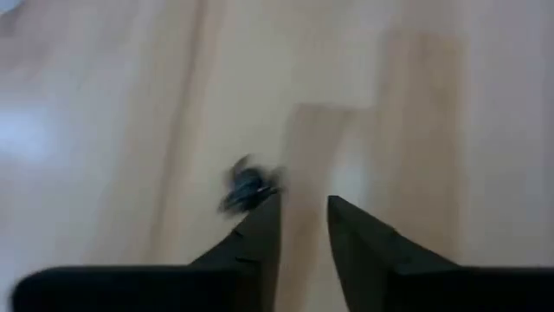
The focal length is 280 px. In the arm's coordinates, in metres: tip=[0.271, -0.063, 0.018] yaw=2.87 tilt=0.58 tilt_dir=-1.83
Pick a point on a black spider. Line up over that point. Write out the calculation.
Black spider: pixel (253, 183)
Where the gripper would land: (301, 210)
Offset right in the picture: about -0.023 m
Offset up in the picture: about 0.013 m
Picture right, in the arm's axes = (cos(yaw), sin(yaw)) = (cos(2.87), sin(2.87)) = (-0.963, 0.268)
Picture up, in the arm's axes = (-sin(yaw), cos(yaw)) = (-0.268, -0.963)
Move = offset right * picture right + offset up * picture up = -0.023 * (-0.963, 0.268) + 0.013 * (-0.268, -0.963) = (0.019, -0.019) m
New position = tip + move = (0.271, -0.063) + (0.019, -0.019) = (0.290, -0.082) m
Distance to move = sqrt(0.019^2 + (-0.019)^2) = 0.027 m
Lined up before the move (within 0.02 m)? 0.027 >= 0.02, so no
